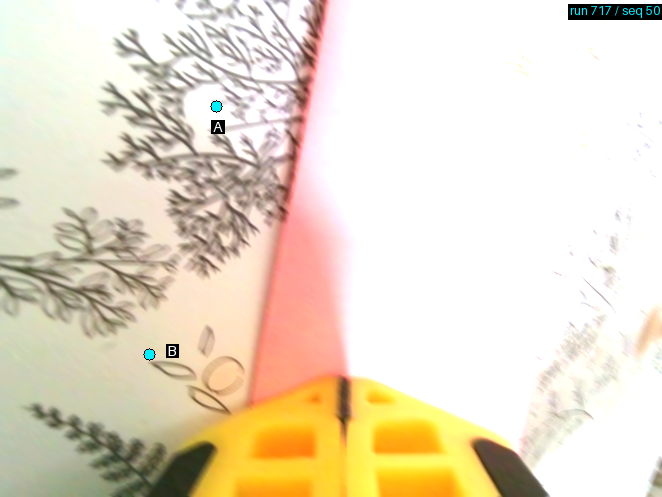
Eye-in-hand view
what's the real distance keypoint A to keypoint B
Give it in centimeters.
Roughly 4.0 centimeters.
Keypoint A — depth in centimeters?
Estimated at 6.0 centimeters.
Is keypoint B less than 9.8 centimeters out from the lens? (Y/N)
Y
